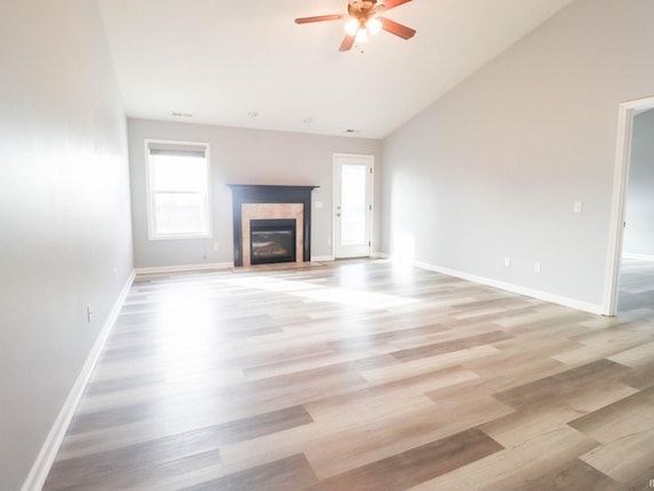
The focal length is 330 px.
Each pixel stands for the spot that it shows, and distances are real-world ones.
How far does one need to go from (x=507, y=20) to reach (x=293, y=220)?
4.34 m

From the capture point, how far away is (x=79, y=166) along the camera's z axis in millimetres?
2227

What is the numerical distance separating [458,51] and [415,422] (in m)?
4.63

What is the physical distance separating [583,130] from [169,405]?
479cm

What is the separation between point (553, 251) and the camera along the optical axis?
13.6ft

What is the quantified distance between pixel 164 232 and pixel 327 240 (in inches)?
124

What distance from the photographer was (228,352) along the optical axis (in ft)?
8.54

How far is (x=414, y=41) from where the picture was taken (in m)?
4.20

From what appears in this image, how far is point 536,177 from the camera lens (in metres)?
4.28

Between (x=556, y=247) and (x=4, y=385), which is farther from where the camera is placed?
(x=556, y=247)

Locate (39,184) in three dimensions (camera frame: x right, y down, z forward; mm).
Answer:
(-1385, -294, 1510)

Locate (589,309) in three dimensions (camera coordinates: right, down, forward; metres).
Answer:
(2.93, 0.72, 3.82)

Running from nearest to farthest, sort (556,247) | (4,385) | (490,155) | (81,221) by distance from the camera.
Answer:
(4,385) → (81,221) → (556,247) → (490,155)

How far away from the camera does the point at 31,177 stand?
1.43 m

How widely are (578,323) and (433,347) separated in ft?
5.84

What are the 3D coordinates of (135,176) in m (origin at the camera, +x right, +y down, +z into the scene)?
(-3.21, -1.15, 5.30)

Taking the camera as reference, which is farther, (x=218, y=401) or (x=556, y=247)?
(x=556, y=247)

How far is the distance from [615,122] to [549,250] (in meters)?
1.50

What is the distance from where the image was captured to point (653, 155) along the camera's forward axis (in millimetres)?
6913

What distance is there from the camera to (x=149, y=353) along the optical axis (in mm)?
2566

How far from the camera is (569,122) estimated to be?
391 centimetres

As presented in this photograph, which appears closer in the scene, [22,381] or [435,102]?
[22,381]

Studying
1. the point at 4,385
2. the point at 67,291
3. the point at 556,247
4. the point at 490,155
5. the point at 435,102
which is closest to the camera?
the point at 4,385
